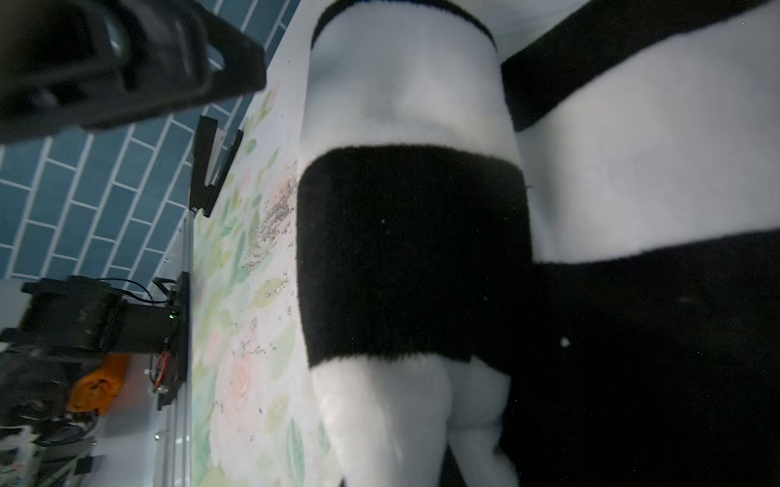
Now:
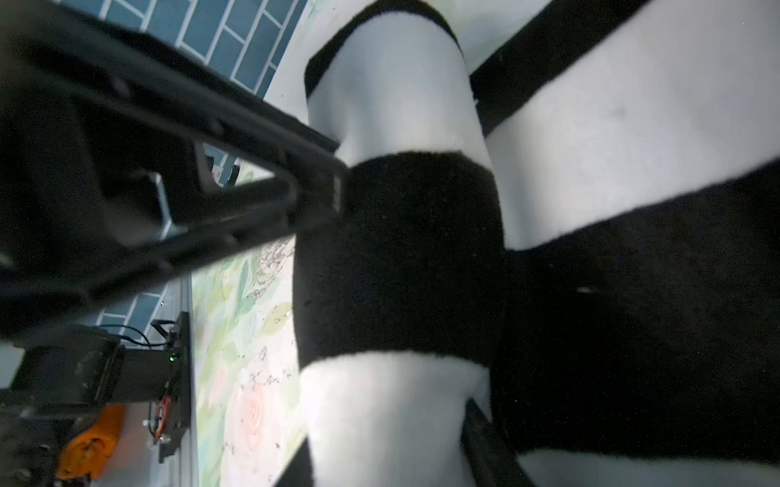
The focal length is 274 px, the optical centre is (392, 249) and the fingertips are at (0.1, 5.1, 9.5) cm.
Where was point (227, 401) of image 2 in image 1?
[219, 363]
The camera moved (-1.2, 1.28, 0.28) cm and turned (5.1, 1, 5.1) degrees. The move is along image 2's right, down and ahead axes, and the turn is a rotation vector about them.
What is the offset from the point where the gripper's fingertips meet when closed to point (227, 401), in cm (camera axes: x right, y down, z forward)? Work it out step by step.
In image 1: (219, 363)
Lens distortion: small
Without the rotation = (219, 363) rotated by (-5.1, -1, -5.1) degrees = (217, 411)
Disparity in x = 217 - 227 = -10 px
Pixels from centre = 217 - 392 = -175 px
Depth = (focal length * move right - pixels from centre * move ahead) / disparity = (274 * (-1.2) - (-175) * 0.28) / (-10) = (-328.8 - (-49)) / (-10) = -279.8 / (-10) = 28.0 cm
Right of the camera: about -16.9 cm
Down from the camera: about 14.5 cm
Offset = (right, down, depth) - fingertips = (-16.9, 14.5, 28.0) - (0.1, 5.1, 9.5) = (-17.0, 9.4, 18.5) cm
Between the fingers? no
